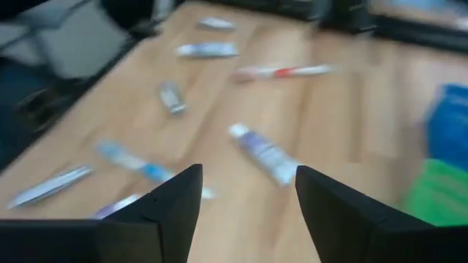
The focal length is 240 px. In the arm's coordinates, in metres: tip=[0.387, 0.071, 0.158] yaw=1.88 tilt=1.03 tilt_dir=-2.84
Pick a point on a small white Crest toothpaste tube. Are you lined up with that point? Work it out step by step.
Small white Crest toothpaste tube: at (205, 50)
Where the gripper would land if lowered straight down: (238, 252)
Offset right in the image ≈ -0.057 m
Offset up in the image ≈ 0.326 m
Image right, in the arm's axes = (cos(yaw), sin(yaw)) = (cos(1.88), sin(1.88)) = (-0.304, 0.953)
Image up, in the arm's axes = (-sin(yaw), cos(yaw)) = (-0.953, -0.304)
Move = offset right * image right + offset up * image up = -0.057 * (-0.304, 0.953) + 0.326 * (-0.953, -0.304) = (-0.293, -0.153) m
Target = tip + move = (0.387, 0.071) + (-0.293, -0.153) = (0.094, -0.082) m
Distance to move = sqrt((-0.293)^2 + (-0.153)^2) = 0.331 m
Lined up (within 0.02 m)? 0.331 >= 0.02, so no
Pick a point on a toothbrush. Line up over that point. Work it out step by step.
Toothbrush: at (246, 74)
Where the gripper would land if lowered straight down: (238, 252)
Offset right in the image ≈ 0.014 m
Offset up in the image ≈ 0.272 m
Image right, in the arm's axes = (cos(yaw), sin(yaw)) = (cos(1.88), sin(1.88)) = (-0.304, 0.953)
Image up, in the arm's axes = (-sin(yaw), cos(yaw)) = (-0.953, -0.304)
Move = offset right * image right + offset up * image up = 0.014 * (-0.304, 0.953) + 0.272 * (-0.953, -0.304) = (-0.263, -0.069) m
Target = tip + move = (0.387, 0.071) + (-0.263, -0.069) = (0.124, 0.002) m
Distance to move = sqrt((-0.263)^2 + (-0.069)^2) = 0.272 m
Lined up before moving (within 0.02 m)? 0.272 >= 0.02, so no
